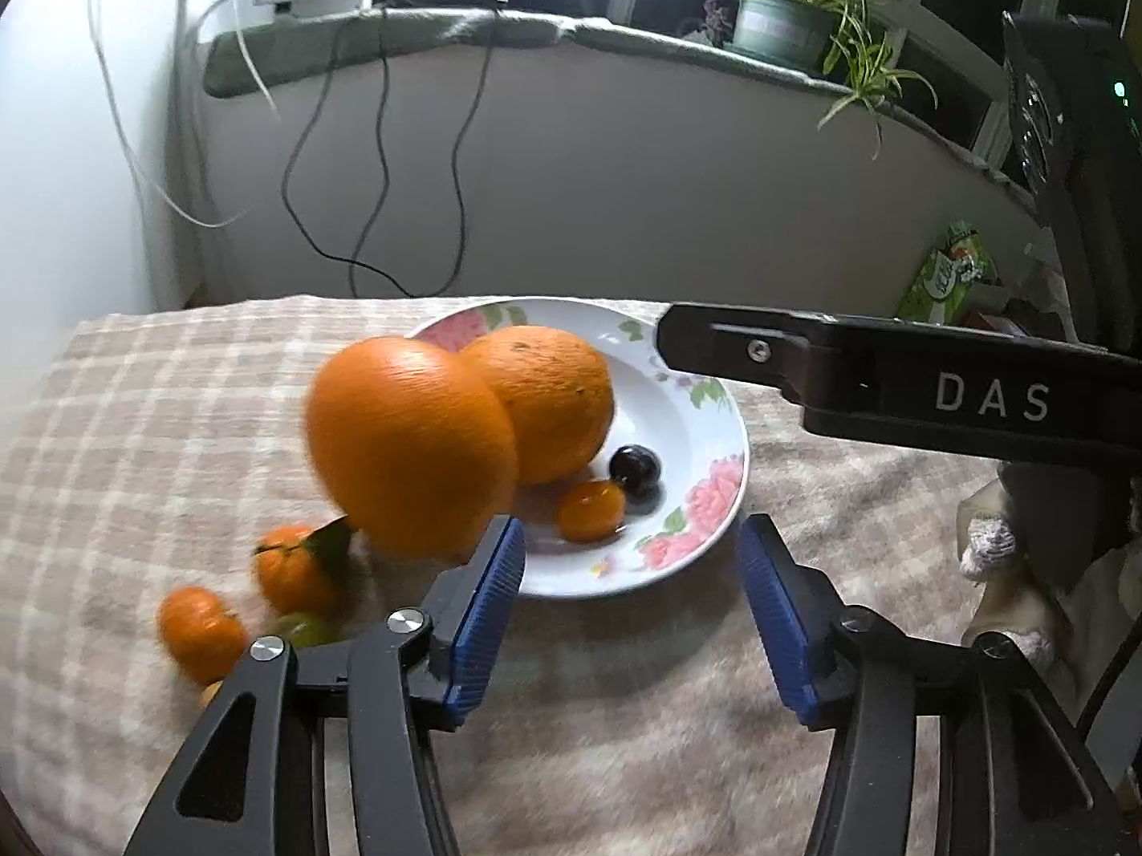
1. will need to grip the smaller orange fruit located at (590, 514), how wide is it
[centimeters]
2.7 centimeters, roughly.
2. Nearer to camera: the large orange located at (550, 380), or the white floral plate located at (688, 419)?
It looks like the large orange is nearer.
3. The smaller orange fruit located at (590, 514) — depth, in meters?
0.197 meters or so.
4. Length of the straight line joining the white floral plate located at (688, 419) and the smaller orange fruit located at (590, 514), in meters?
Around 0.079 meters.
